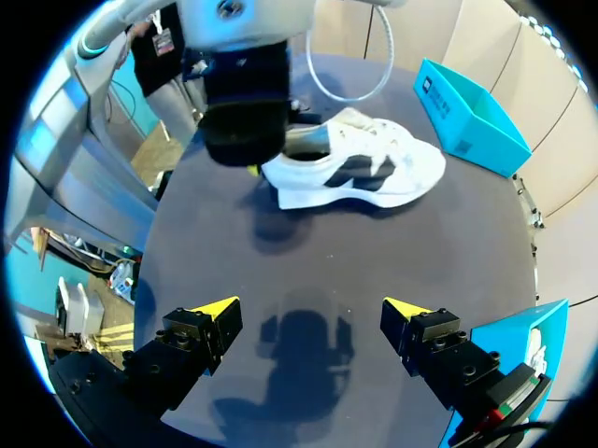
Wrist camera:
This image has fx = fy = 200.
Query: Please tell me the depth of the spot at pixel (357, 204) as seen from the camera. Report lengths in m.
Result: about 0.326 metres
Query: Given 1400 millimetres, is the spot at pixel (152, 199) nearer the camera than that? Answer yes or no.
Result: yes
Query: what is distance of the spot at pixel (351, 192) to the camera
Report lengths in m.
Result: about 0.276 metres
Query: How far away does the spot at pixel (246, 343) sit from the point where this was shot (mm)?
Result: about 243 millimetres
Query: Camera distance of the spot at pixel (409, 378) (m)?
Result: about 0.218 metres
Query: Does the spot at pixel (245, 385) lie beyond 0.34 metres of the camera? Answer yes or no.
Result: no
